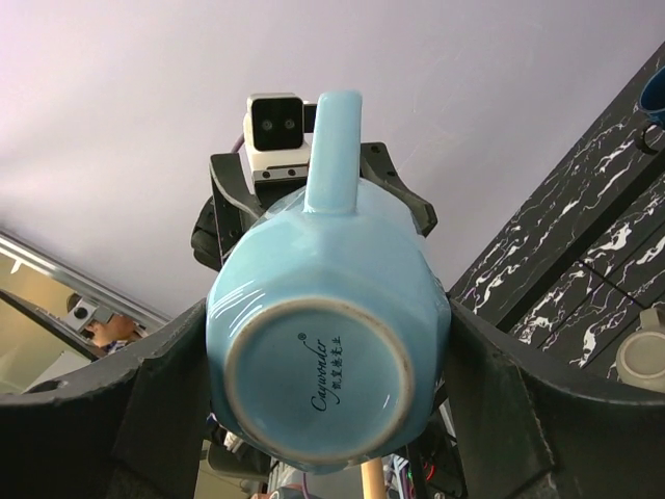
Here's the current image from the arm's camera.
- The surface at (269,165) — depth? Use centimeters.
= 31.8
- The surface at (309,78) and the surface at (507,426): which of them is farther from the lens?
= surface at (309,78)
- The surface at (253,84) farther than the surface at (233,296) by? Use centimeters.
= 59.3
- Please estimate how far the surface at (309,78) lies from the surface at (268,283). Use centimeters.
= 66.7
